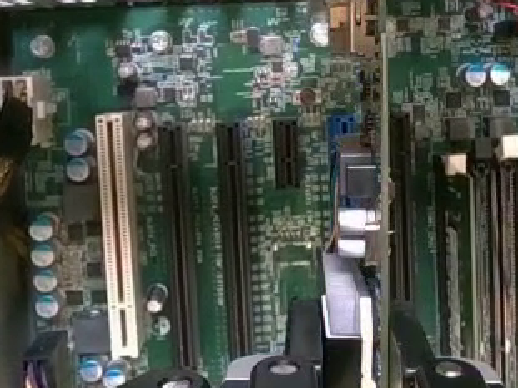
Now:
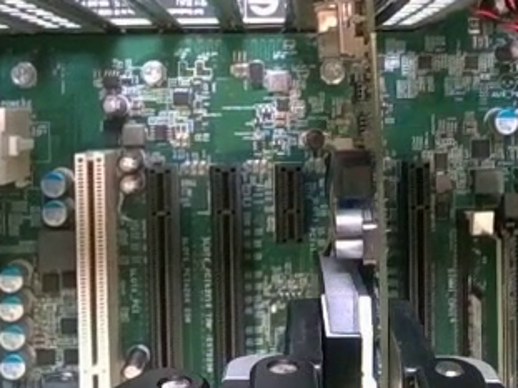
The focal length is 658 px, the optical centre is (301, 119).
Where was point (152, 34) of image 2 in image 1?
[157, 5]
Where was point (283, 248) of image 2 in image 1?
[283, 194]
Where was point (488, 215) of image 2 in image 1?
[461, 158]
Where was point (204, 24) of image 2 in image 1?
out of view
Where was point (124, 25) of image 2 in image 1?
out of view
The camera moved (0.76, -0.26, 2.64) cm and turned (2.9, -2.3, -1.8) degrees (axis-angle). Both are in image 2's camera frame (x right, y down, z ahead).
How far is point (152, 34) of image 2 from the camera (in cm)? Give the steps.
Same point in image 1: (157, 5)
Lens distortion: small
Without the rotation = (157, 5) rotated by (-2.9, 2.3, 1.8) degrees = (188, 36)
Disparity in x = 188 − 152 = 36 px
Pixels from centre = 188 − 301 = -113 px
Depth = (focal length × move right − pixels from centre × move ahead) / disparity = (658 × 0.76 − (-113) × 2.64) / 36 = (500.08 − (-298.32)) / 36 = 798.4 / 36 = 22.2 cm
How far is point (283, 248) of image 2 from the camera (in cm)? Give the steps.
Same point in image 1: (283, 194)
Lens distortion: small
Without the rotation = (283, 194) rotated by (-2.9, 2.3, 1.8) degrees = (306, 228)
Disparity in x = 306 − 283 = 23 px
Pixels from centre = 306 − 301 = 5 px
Depth = (focal length × move right − pixels from centre × move ahead) / disparity = (658 × 0.76 − 5 × 2.64) / 23 = (500.08 − 13.2) / 23 = 486.88 / 23 = 21.2 cm
